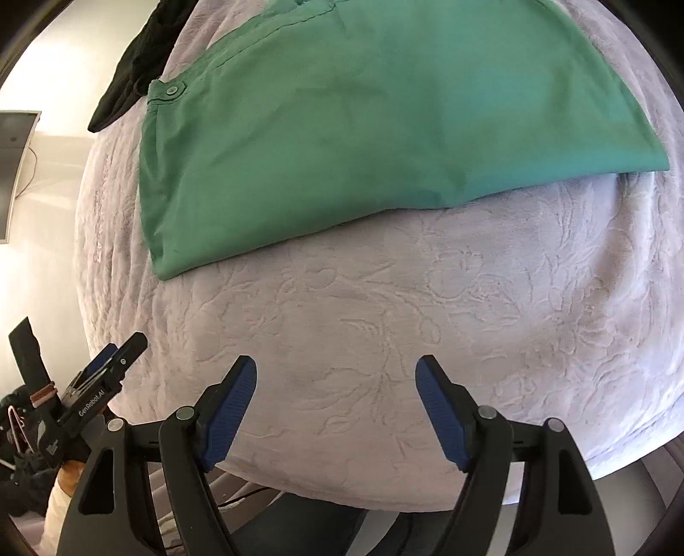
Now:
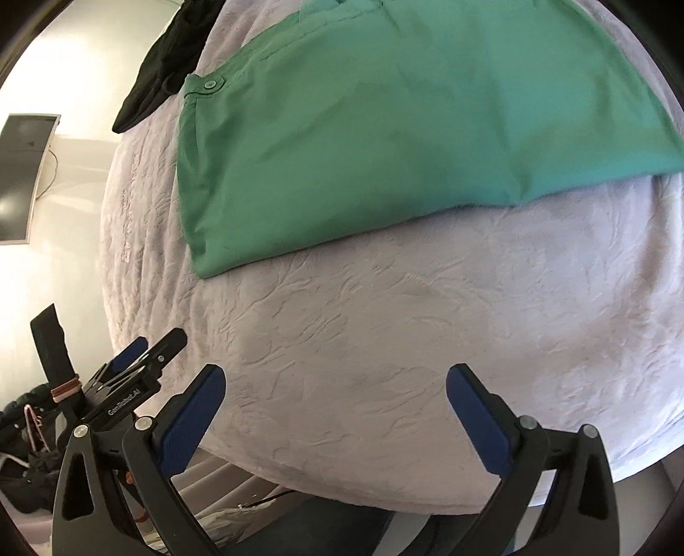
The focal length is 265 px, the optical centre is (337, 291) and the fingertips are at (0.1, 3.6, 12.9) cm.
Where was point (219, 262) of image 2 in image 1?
[173, 266]
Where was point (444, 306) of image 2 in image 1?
[372, 309]
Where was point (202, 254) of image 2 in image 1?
[161, 257]
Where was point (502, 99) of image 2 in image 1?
[443, 98]
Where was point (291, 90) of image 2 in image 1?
[242, 96]
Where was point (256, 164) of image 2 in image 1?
[208, 170]
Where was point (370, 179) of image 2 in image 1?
[303, 185]
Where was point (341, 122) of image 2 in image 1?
[283, 128]
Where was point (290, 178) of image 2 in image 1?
[234, 184]
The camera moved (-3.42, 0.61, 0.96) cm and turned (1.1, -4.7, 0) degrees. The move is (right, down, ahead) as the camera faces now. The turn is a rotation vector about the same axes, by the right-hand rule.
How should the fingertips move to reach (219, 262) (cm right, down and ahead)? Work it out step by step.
Match in image 1: (173, 266)
Lens distortion: too large to triangulate
Depth by eye ≈ 24.3 cm
Right of the camera ≈ -11.6 cm
Down from the camera ≈ -2.9 cm
From the fingertips = (right, down, depth) − fingertips = (-11.6, -2.9, 24.3) − (0.1, 3.6, 12.9) = (-11.7, -6.5, 11.4) cm
If I closed now, would that point be between the fingertips? no
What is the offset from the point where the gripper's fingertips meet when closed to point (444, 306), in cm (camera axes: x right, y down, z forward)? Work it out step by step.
Match in image 1: (372, 309)
Lens distortion: too large to triangulate
Depth by eye ≈ 17.0 cm
Right of the camera ≈ 7.3 cm
Down from the camera ≈ 1.0 cm
From the fingertips = (right, down, depth) − fingertips = (7.3, 1.0, 17.0) − (0.1, 3.6, 12.9) = (7.2, -2.6, 4.1) cm
If I closed now, would that point be between the fingertips? no
